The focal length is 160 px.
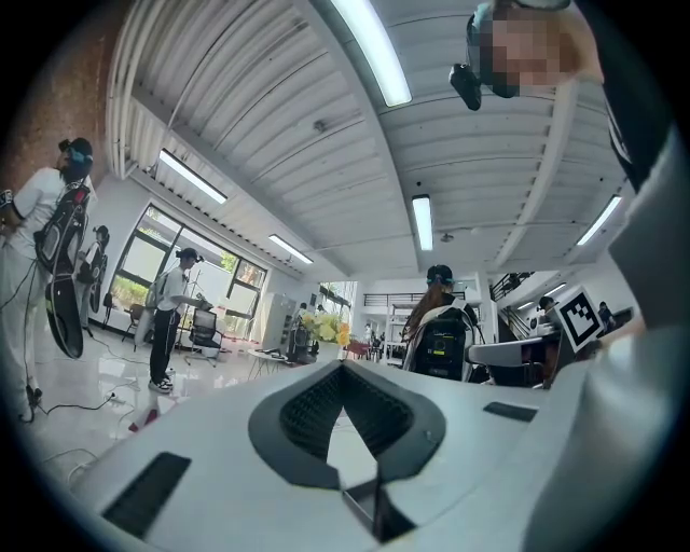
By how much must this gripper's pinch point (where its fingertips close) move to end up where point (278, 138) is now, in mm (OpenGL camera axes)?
(-808, 1683, -1410)

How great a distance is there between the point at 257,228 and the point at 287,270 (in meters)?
1.917

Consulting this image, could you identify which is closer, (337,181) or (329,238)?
(337,181)

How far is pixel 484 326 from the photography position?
2.719 meters

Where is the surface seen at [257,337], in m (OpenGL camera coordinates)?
(-2.475, -1.754, -4.052)

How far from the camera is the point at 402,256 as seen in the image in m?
3.669

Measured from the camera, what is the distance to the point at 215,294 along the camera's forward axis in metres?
3.451

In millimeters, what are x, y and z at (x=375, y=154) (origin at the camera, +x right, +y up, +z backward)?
(347, 1411, -1635)

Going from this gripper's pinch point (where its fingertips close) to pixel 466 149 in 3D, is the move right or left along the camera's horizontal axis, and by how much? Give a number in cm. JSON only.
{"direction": "right", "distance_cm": 133.1}

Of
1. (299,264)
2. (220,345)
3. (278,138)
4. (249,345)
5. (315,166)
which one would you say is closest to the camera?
(278,138)

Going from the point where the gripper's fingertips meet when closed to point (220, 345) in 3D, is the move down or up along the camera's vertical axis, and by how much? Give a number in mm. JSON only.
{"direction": "down", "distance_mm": 1287}

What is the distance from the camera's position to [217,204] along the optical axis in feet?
8.839

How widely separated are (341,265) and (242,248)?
2774 mm

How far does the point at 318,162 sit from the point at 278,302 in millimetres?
3789

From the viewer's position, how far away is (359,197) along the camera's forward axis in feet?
7.593

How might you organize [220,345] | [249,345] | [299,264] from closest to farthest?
1. [220,345]
2. [249,345]
3. [299,264]

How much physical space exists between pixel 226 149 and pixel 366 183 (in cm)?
200.5

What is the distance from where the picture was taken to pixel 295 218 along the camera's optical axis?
2.952m

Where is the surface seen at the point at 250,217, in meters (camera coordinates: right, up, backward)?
(-2.019, 1.231, -3.062)

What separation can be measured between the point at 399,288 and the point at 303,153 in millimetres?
4882

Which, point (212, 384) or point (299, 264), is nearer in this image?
point (212, 384)

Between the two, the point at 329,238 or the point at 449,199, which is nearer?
the point at 449,199

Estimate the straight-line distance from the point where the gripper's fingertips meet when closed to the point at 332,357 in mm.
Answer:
443

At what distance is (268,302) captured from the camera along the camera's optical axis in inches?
169.31

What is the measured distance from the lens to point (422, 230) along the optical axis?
7.155 feet

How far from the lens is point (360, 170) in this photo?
73.95 inches

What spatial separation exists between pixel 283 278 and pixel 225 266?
176.4 cm
